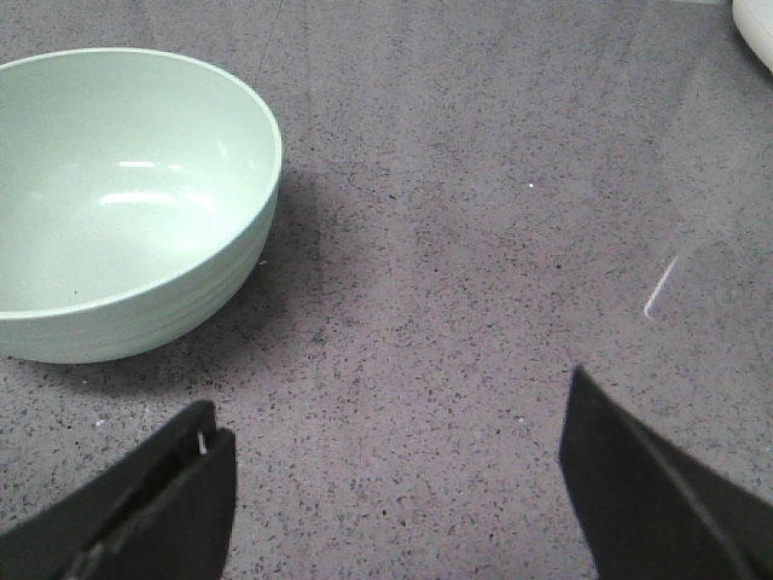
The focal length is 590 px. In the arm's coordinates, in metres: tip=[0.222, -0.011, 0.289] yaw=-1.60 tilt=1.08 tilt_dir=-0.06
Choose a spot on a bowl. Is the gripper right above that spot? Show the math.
Bowl: pixel (140, 156)
Going straight down, the gripper lands: below the picture
Error right in the picture: about -0.150 m
Error up in the picture: about 0.254 m
Picture right, in the arm's axes = (cos(yaw), sin(yaw)) = (cos(-1.60), sin(-1.60)) = (-0.029, -1.000)
Picture up, in the arm's axes = (-sin(yaw), cos(yaw)) = (1.000, -0.029)
Move = error right * picture right + error up * picture up = -0.150 * (-0.029, -1.000) + 0.254 * (1.000, -0.029) = (0.258, 0.143) m
Target = tip + move = (0.222, -0.011) + (0.258, 0.143) = (0.480, 0.132) m
Length of the move = sqrt(0.258^2 + 0.143^2) = 0.295 m
Lined up (within 0.02 m)? 0.295 >= 0.02, so no
